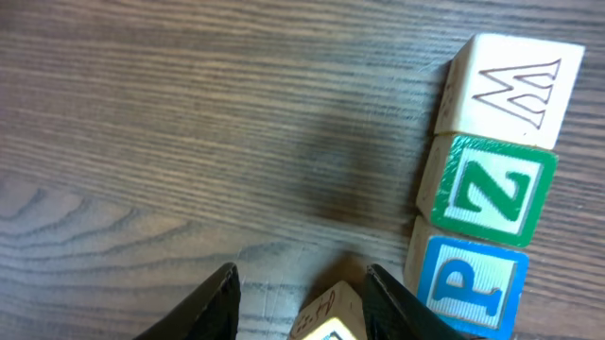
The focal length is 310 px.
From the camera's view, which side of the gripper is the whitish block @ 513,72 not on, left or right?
left
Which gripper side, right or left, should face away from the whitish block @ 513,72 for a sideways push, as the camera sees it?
left
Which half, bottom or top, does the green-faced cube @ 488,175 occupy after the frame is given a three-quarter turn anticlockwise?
bottom
